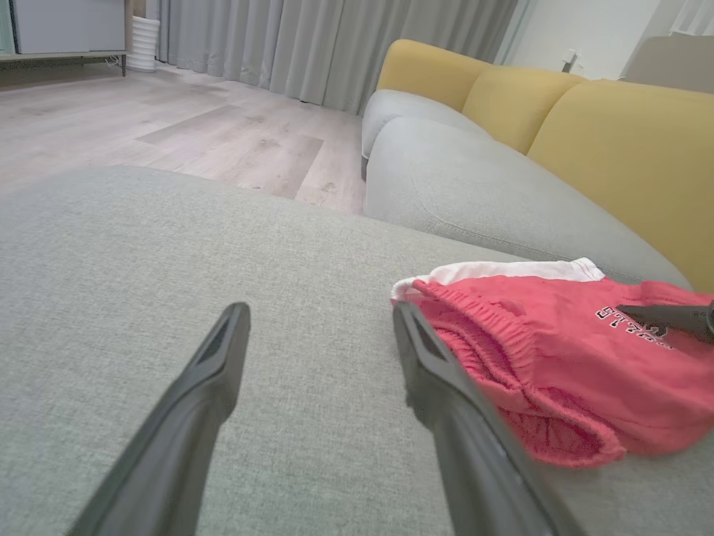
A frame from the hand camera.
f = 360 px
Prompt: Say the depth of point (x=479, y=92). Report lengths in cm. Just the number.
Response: 236

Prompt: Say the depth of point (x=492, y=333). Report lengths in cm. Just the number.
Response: 19

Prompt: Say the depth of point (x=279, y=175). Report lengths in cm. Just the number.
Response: 155

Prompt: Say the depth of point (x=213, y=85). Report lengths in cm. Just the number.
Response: 288

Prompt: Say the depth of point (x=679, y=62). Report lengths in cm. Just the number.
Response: 135

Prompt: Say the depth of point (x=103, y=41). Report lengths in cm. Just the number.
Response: 205

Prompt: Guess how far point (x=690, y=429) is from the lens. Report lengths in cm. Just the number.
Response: 21

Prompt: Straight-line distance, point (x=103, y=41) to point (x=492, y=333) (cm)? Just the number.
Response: 282

